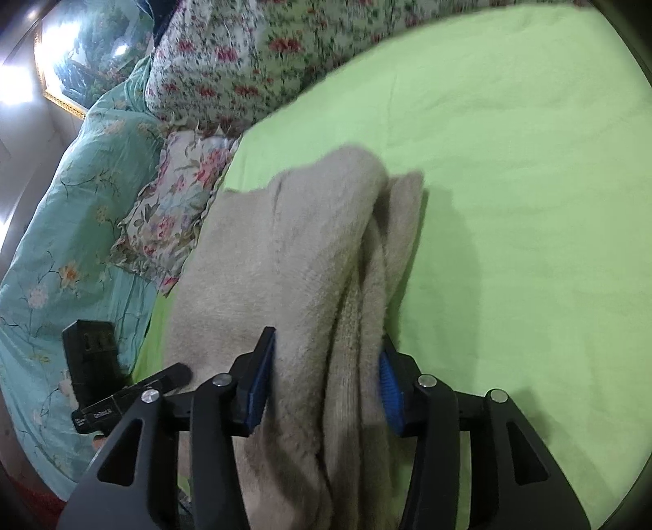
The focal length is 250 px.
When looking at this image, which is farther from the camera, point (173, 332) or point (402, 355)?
point (173, 332)

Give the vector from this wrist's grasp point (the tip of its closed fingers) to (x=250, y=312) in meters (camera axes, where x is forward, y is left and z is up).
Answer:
(0.015, 0.045, 0.010)

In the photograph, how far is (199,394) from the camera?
6.6 centimetres

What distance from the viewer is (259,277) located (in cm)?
15.1

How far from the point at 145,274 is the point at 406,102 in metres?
0.67

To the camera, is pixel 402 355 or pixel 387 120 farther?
pixel 387 120

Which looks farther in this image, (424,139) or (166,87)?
(166,87)

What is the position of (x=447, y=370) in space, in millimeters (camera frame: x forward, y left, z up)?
(107, -62, -51)

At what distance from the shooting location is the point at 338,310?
0.10 m

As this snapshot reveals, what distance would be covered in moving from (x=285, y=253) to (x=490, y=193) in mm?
127

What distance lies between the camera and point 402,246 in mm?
133

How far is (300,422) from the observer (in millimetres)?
84

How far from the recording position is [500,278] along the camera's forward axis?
0.10 meters

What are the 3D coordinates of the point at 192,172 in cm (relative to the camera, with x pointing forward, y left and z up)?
(48.2, 29.8, 21.9)

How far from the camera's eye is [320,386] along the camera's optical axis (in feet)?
0.30

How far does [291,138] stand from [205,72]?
0.27 m

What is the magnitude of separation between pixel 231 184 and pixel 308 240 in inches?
15.12

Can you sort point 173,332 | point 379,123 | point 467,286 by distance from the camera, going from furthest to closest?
point 379,123
point 173,332
point 467,286

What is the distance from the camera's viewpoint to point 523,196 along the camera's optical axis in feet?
0.35

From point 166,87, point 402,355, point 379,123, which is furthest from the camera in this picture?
point 166,87

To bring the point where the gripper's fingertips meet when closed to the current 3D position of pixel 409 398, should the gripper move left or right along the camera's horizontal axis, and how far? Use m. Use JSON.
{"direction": "right", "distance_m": 0.027}

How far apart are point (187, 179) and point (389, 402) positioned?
22.90 inches

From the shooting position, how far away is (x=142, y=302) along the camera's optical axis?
0.52 m

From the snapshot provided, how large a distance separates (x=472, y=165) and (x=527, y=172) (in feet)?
0.13

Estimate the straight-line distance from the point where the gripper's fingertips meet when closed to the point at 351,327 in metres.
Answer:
0.03

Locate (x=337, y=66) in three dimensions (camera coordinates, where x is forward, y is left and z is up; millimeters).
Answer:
(309, -22, 331)

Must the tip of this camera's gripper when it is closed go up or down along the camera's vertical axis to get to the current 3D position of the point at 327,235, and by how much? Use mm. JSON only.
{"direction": "up", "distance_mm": 52}
